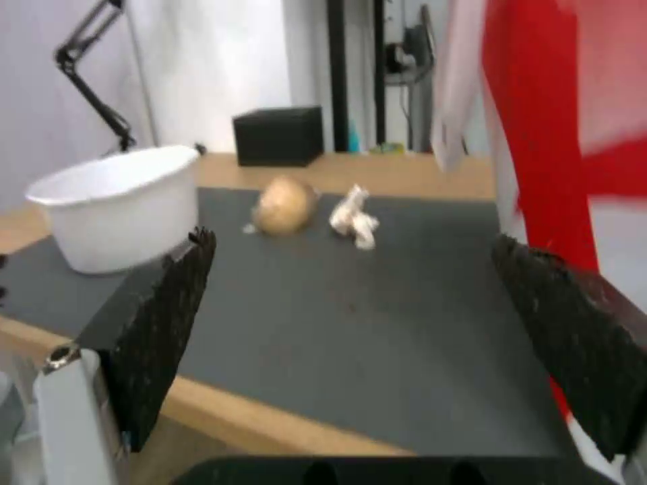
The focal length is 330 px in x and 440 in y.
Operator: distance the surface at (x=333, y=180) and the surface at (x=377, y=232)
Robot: 9.5 inches
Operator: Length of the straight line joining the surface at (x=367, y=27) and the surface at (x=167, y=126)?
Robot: 34.2 inches
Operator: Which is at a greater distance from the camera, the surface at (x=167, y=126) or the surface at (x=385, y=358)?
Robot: the surface at (x=167, y=126)
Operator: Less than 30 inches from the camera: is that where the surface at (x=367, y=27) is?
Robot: no
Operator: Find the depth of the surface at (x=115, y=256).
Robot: 17.5 inches
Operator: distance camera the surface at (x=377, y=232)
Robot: 18.4 inches
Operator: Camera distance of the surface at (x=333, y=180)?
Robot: 27.1 inches
